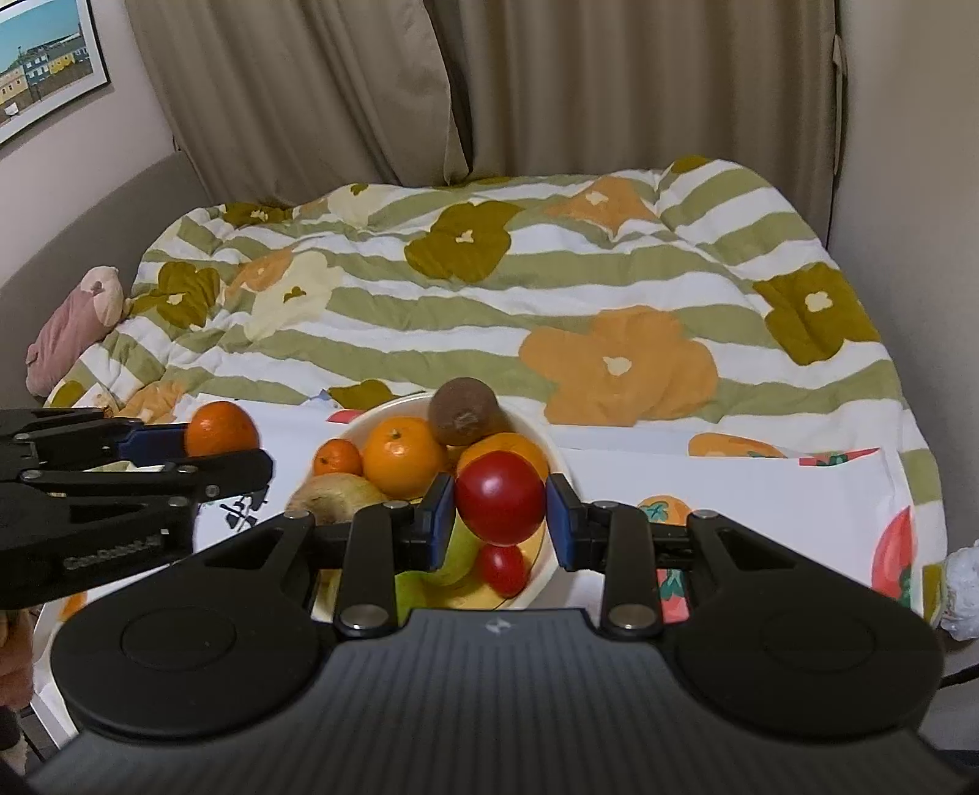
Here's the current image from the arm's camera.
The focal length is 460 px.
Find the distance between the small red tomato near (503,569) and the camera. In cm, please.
Looks like 24.7 centimetres.
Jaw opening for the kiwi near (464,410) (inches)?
Maybe 1.9 inches.
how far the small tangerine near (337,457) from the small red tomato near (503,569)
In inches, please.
Just about 5.4 inches.
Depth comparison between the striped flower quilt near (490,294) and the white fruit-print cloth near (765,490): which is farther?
That would be the striped flower quilt.
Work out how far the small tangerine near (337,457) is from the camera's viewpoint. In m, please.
0.301 metres or so.
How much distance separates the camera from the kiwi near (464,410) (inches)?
Depth: 11.2 inches.
